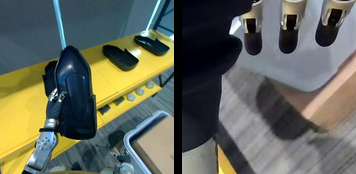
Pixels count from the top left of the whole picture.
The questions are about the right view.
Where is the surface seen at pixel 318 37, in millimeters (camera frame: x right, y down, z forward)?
(30, -31, 149)

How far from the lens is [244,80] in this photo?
76.9cm

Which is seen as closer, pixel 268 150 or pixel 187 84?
pixel 187 84

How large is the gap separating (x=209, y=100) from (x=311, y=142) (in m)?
0.587

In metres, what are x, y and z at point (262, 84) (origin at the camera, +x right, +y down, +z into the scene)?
(-0.020, -0.008, 0.732)

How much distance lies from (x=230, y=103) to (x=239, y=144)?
0.467ft

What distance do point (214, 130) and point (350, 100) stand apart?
496mm

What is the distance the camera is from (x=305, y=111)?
0.448m

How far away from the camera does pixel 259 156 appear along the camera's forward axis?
2.201 feet

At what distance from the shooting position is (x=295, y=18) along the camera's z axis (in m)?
0.138

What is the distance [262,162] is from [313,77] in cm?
37.1

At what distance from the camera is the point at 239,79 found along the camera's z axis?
2.559 ft

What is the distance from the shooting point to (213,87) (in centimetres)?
6.1

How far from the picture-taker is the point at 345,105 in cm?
52.4

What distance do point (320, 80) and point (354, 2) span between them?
30.8 centimetres

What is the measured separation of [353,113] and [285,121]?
18.0cm

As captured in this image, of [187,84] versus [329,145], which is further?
[329,145]

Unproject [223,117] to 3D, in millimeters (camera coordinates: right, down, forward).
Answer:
(-151, 101, 766)

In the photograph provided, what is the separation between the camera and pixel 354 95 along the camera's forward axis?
51.3 cm

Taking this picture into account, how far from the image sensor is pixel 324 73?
1.339 feet

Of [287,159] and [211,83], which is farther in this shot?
[287,159]
